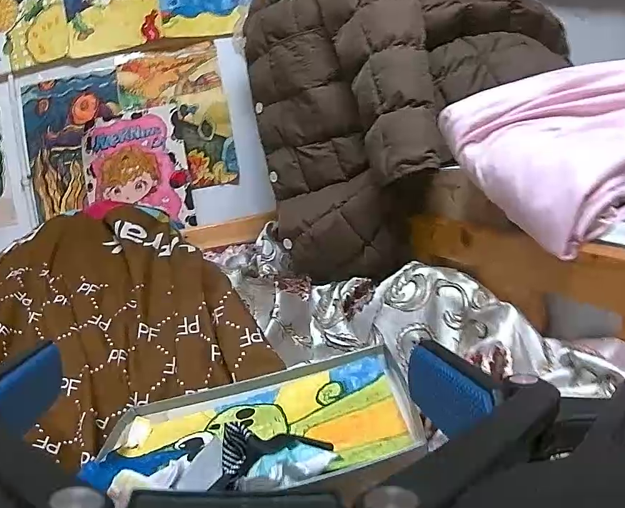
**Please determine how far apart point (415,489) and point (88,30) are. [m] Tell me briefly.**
The 3D distance between point (415,489) and point (88,30) comes to 1.46 m.

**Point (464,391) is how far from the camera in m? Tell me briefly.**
Looking through the camera, point (464,391) is about 0.11 m away.

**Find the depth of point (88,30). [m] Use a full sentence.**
In this image, the depth of point (88,30) is roughly 1.24 m.

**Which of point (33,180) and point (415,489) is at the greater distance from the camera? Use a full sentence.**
Of the two, point (33,180) and point (415,489), the farther is point (33,180).

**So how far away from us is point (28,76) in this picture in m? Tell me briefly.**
The camera depth at point (28,76) is 1.21 m.

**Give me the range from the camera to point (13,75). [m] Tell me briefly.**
The camera depth at point (13,75) is 1.20 m.

